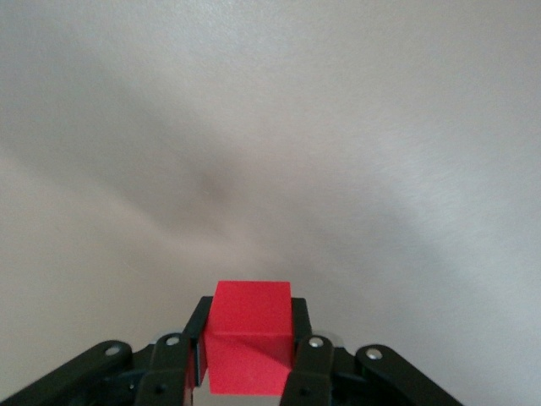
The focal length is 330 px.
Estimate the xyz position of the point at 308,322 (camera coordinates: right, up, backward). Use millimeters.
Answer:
(15, -48, -136)

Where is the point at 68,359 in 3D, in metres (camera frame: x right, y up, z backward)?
(-0.166, -0.124, -0.263)

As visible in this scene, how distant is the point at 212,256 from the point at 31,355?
0.568 ft

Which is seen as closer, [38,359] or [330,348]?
[330,348]

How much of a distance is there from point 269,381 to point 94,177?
0.563 ft

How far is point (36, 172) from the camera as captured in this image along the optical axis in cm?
21.7

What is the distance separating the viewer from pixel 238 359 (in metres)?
0.128

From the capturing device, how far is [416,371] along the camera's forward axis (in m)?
0.100

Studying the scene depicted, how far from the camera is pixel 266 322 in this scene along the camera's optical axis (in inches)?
5.07

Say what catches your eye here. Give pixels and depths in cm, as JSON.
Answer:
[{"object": "red cube", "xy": [249, 334], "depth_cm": 12.3}]

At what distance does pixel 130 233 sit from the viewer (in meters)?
0.230

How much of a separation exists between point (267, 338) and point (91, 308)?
0.187 metres

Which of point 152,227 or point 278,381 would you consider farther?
point 152,227

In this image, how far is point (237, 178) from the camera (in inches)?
8.56

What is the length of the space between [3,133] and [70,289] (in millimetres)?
117

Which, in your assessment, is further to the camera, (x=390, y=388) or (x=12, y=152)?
(x=12, y=152)

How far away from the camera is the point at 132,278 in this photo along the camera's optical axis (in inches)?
9.51

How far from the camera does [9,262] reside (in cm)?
23.6
